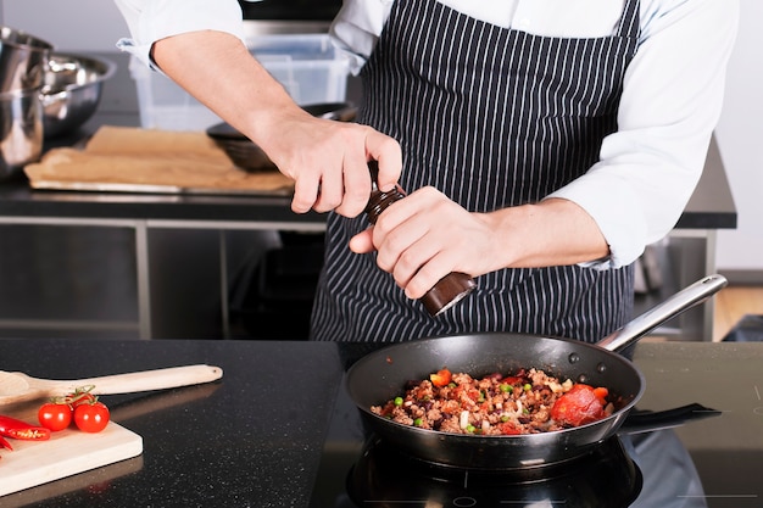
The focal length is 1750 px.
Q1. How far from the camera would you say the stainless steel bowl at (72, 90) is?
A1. 292.3 centimeters

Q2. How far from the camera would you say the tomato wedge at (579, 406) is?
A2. 161.8 centimeters

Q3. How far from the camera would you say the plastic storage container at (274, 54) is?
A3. 313.1 centimeters

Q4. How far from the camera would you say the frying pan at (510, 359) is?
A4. 173.5 centimeters

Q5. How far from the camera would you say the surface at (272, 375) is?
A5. 181.7 centimeters

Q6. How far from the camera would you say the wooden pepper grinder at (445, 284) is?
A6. 163.2 centimeters

